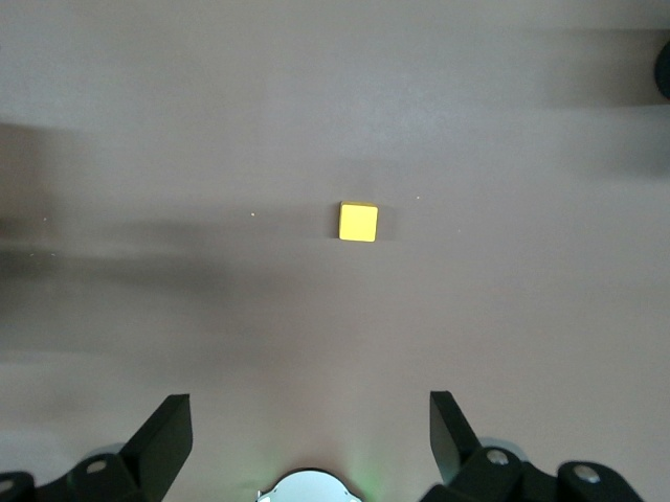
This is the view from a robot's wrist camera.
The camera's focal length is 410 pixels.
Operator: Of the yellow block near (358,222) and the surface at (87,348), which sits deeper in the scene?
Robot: The surface at (87,348).
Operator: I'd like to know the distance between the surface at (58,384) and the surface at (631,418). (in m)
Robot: 0.984 m.
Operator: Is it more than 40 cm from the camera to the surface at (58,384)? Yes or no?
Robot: Yes.
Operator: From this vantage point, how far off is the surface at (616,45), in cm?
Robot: 55.4 cm.
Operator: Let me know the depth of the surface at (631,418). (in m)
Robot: 0.701 m.
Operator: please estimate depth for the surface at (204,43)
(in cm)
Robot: 54.9 cm.
